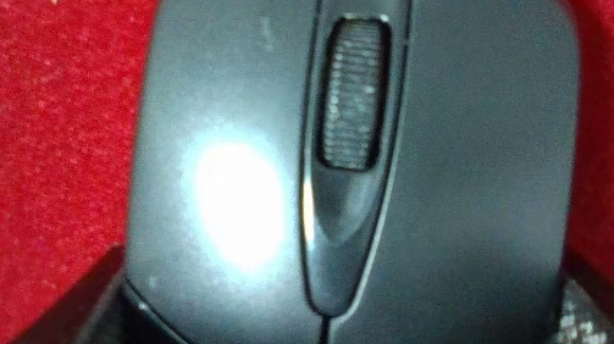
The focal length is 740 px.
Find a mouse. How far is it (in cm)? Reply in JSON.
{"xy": [352, 171], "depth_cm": 9.3}
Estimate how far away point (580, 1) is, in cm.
11.3
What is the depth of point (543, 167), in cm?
9.4
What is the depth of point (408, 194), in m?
0.09
